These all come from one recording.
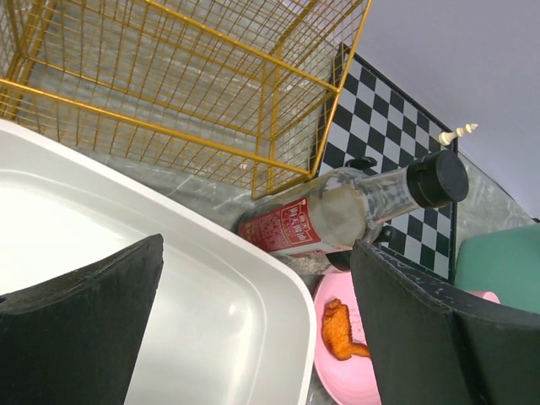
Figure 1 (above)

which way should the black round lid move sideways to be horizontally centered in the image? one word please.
Left.

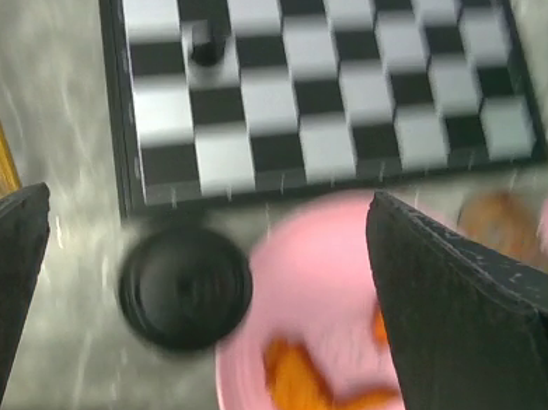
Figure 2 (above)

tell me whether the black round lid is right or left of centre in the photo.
Left.

